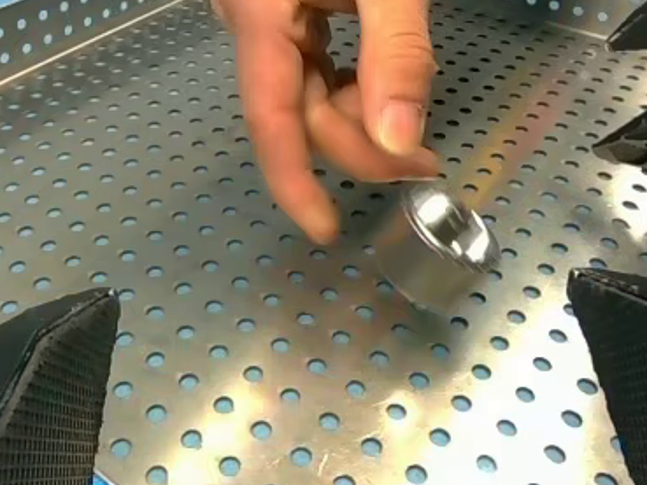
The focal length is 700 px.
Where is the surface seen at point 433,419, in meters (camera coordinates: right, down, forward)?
(0.037, 0.060, 0.239)

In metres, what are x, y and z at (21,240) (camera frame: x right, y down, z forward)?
(-0.134, 0.000, 0.298)

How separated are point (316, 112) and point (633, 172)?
0.606ft

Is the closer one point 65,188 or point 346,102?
point 346,102

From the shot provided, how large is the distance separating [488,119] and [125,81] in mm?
211

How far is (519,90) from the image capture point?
0.41m

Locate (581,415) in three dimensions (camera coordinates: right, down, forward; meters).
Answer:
(0.087, 0.059, 0.242)

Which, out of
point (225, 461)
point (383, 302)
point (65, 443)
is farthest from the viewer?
point (383, 302)

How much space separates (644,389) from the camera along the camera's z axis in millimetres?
89

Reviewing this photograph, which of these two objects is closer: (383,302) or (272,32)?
(272,32)

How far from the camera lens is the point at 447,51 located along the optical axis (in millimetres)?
445

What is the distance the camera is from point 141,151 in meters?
0.35

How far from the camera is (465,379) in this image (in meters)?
0.25

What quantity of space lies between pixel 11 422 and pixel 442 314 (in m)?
0.22

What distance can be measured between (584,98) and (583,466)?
9.71 inches

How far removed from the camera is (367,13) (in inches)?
8.49

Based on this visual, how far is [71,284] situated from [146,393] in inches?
2.67

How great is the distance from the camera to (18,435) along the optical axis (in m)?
0.07

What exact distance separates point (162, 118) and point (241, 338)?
16.6 cm

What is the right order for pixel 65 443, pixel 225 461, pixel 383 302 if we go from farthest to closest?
pixel 383 302 > pixel 225 461 > pixel 65 443

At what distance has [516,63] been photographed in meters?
0.43

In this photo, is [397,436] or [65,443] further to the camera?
[397,436]

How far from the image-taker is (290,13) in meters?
0.23
